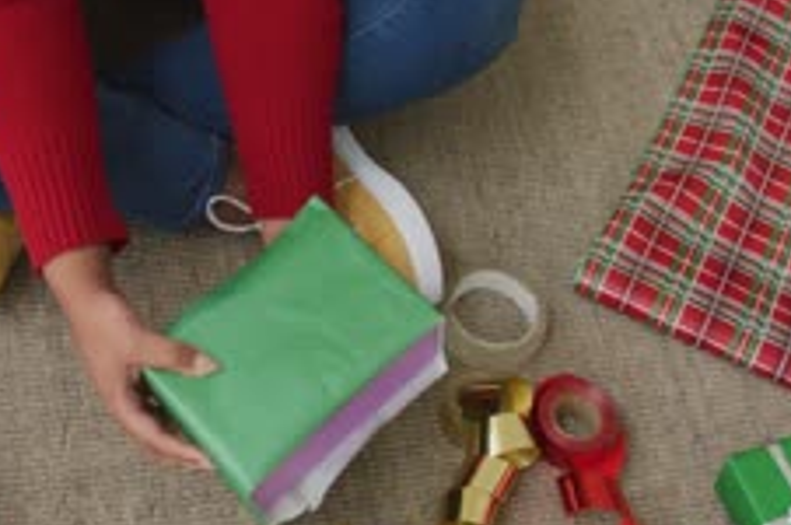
### Please report the distance between the lens and the clear tape roll at <495, 348>. No need to be exact.
5 feet

### depth from camera for the point at <474, 418>
No need to be exact.
5 feet

### The point at <155, 481>: less than 11 feet from camera?
yes

### Compute the norm of the vector from the point at <155, 481> to the clear tape roll at <495, 348>. No need to be exact.
1 foot

### quick q: the point at <362, 50> under 3 feet from the cam?
no

### What distance separates the point at <68, 498> from the camera? No need to be exact.
5 feet

